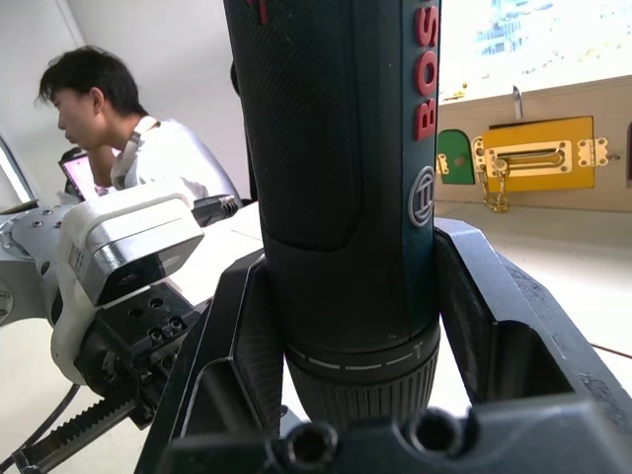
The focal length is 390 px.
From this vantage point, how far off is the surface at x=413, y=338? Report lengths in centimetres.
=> 8.0
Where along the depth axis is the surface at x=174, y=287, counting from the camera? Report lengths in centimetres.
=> 19.8
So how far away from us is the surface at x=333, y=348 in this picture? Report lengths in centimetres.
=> 7.9
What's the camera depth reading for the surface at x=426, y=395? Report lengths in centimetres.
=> 9.0
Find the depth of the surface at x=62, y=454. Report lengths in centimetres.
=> 16.0
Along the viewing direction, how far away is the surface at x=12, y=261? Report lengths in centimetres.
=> 19.5
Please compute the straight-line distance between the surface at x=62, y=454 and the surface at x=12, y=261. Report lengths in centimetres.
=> 9.9
